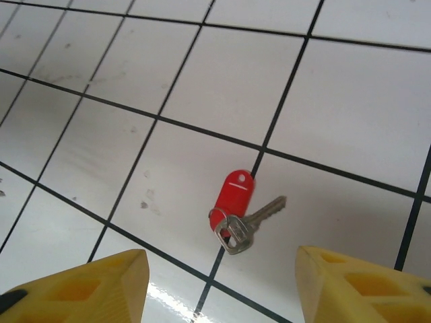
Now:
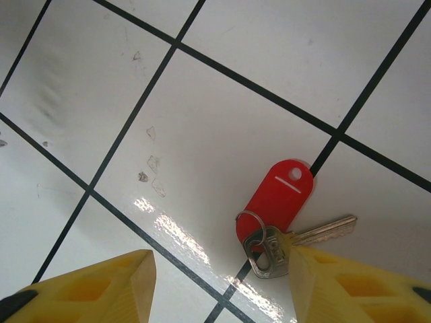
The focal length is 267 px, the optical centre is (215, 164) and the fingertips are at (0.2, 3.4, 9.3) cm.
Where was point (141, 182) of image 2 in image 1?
[143, 209]
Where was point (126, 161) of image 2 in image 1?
[132, 197]
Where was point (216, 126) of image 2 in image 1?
[188, 160]
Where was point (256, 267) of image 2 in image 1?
[228, 247]
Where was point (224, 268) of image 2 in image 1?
[206, 255]
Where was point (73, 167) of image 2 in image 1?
[94, 210]
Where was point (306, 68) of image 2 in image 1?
[237, 115]
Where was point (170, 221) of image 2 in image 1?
[164, 231]
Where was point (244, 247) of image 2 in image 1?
[217, 234]
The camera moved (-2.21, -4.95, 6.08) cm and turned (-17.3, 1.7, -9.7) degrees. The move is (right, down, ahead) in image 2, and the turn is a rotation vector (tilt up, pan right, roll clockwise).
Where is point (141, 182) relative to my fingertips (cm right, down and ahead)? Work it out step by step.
Same point in image 1: (143, 209)
Lens distortion: small
With the camera's turn undone = (143, 209) rotated by (17.3, -1.7, 9.7) degrees = (135, 115)
Disparity in y = 115 − 182 = -67 px
Pixels from centre = 115 − 164 = -49 px
Depth = (focal length × move down − pixels from centre × move ahead) ÷ disparity = (267 × (-4.95) − (-49) × 6.08) ÷ (-67) = (-1321.65 − (-297.92)) ÷ (-67) = -1023.73 ÷ (-67) = 15.3 cm
Right of the camera = (x − centre x) × depth ÷ focal length = (141 − 215) × 15.3 ÷ 267 = -4.2 cm
Down from the camera = (y − centre y) × depth ÷ focal length = (182 − 164) × 15.3 ÷ 267 = 1.0 cm
Offset = (right, down, depth) − fingertips = (-4.2, 1.0, 15.3) − (0.2, 3.4, 9.3) = (-4.4, -2.4, 6.0) cm
Is that point where the fingertips would close? no
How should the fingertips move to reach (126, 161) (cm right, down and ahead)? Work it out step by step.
Same point in image 1: (132, 197)
Lens distortion: small
With the camera's turn undone = (132, 197) rotated by (17.3, -1.7, 9.7) degrees = (124, 100)
Disparity in y = 100 − 161 = -61 px
Pixels from centre = 100 − 164 = -64 px
Depth = (focal length × move down − pixels from centre × move ahead) ÷ disparity = (267 × (-4.95) − (-64) × 6.08) ÷ (-61) = (-1321.65 − (-389.12)) ÷ (-61) = -932.53 ÷ (-61) = 15.3 cm
Right of the camera = (x − centre x) × depth ÷ focal length = (126 − 215) × 15.3 ÷ 267 = -5.1 cm
Down from the camera = (y − centre y) × depth ÷ focal length = (161 − 164) × 15.3 ÷ 267 = -0.2 cm
Offset = (right, down, depth) − fingertips = (-5.1, -0.2, 15.3) − (0.2, 3.4, 9.3) = (-5.3, -3.6, 6.0) cm
Is that point where the fingertips would close? no
